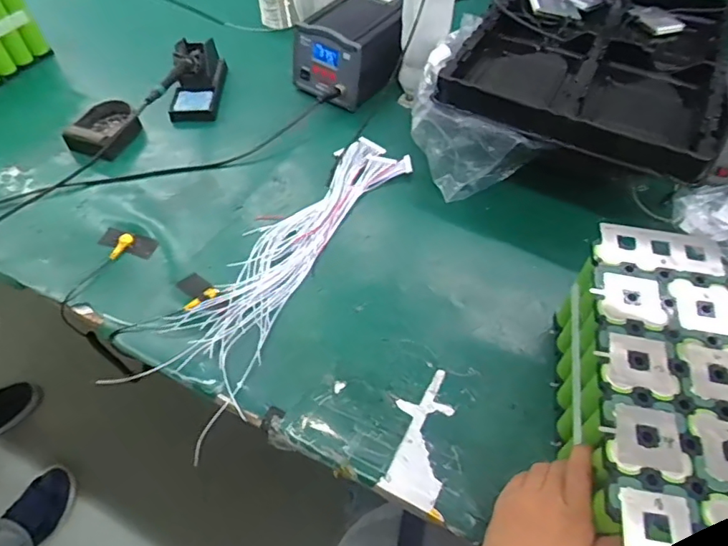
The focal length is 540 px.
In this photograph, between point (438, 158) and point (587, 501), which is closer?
point (587, 501)

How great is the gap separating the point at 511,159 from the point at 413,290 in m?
0.247

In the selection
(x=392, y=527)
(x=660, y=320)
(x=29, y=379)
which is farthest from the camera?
(x=29, y=379)

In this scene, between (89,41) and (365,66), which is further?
(89,41)

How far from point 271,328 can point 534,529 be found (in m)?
0.352

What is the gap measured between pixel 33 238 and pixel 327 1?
0.542m

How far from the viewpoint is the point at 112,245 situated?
2.349 feet

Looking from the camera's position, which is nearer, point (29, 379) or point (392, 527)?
point (392, 527)

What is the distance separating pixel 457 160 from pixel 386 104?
17.1 centimetres

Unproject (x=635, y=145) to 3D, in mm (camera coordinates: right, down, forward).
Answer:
(323, -151, 626)

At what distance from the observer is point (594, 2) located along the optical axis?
0.852 metres

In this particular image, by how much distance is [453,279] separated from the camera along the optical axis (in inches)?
26.49

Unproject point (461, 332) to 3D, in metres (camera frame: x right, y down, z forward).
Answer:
(0.115, 0.071, 0.637)

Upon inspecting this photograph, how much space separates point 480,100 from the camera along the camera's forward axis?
27.05 inches

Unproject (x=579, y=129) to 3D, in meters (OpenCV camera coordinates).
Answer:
(0.263, -0.176, 0.648)

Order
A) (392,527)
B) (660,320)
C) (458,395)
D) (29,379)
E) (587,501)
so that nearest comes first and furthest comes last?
(587,501)
(660,320)
(458,395)
(392,527)
(29,379)

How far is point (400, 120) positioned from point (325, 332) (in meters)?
0.367

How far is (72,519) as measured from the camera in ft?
3.777

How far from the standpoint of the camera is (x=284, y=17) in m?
0.981

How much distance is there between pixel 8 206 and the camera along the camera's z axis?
2.495 ft

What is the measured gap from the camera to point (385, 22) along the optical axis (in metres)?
0.818

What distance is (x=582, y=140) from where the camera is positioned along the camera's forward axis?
65.9 cm

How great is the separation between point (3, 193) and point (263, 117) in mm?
382
